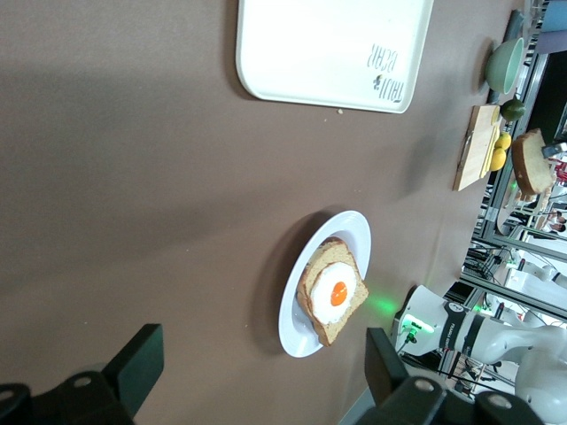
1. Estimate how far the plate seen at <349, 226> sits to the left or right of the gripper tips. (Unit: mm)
98 right
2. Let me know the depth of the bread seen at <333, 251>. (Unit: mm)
482
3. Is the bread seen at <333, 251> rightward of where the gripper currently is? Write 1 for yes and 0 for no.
1
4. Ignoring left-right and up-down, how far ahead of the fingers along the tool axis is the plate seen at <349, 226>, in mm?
322
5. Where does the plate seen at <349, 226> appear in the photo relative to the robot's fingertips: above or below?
above
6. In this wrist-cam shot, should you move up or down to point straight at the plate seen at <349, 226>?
up
